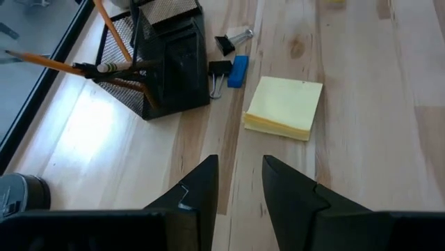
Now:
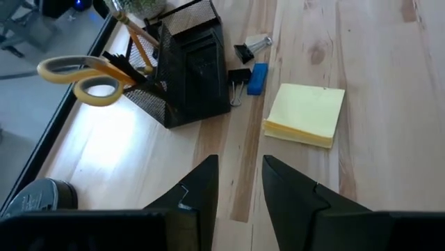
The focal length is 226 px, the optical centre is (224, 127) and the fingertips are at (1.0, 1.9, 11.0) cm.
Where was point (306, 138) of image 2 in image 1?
[285, 131]
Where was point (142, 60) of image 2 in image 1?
[119, 48]
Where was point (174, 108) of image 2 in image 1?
[153, 99]
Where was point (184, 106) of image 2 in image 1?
[163, 97]
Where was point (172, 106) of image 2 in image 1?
[150, 97]
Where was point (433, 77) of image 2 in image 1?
[403, 73]
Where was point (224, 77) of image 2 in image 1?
[205, 69]
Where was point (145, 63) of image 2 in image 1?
[122, 51]
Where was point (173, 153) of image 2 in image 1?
[152, 146]
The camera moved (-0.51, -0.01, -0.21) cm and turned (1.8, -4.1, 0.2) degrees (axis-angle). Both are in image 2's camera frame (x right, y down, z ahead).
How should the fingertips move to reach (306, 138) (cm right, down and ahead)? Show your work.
Match in image 1: (285, 131)
Lens distortion: small
With the camera's turn undone = (285, 131) rotated by (-1.8, 4.1, -0.2) degrees = (303, 138)
Parallax in x = 303 − 306 = -3 px, too small to triangulate
Estimated depth ≈ 25.0 cm
Right of the camera = (x − centre x) × depth / focal length = (306 − 224) × 25.0 / 226 = 9.1 cm
Down from the camera = (y − centre y) × depth / focal length = (138 − 127) × 25.0 / 226 = 1.2 cm
Offset = (right, down, depth) − fingertips = (9.1, 1.2, 25.0) − (1.0, 1.9, 11.0) = (8.1, -0.7, 14.0) cm
Between the fingers? no
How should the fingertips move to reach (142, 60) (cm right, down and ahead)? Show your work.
Match in image 1: (119, 48)
Lens distortion: small
With the camera's turn undone = (119, 48) rotated by (-1.8, 4.1, -0.2) degrees = (139, 58)
Parallax in x = 139 − 142 = -3 px, too small to triangulate
Estimated depth ≈ 30.3 cm
Right of the camera = (x − centre x) × depth / focal length = (142 − 224) × 30.3 / 226 = -11.0 cm
Down from the camera = (y − centre y) × depth / focal length = (60 − 127) × 30.3 / 226 = -9.0 cm
Offset = (right, down, depth) − fingertips = (-11.0, -9.0, 30.3) − (1.0, 1.9, 11.0) = (-12.0, -10.9, 19.3) cm
Between the fingers? no
